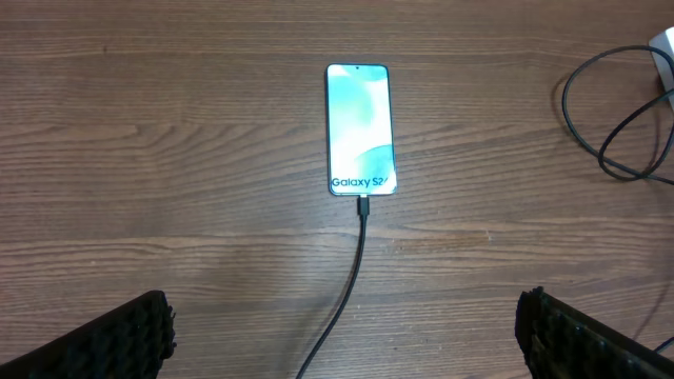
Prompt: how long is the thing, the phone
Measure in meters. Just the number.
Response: 0.158

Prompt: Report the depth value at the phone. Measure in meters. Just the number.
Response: 0.388

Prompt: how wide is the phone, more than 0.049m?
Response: Yes

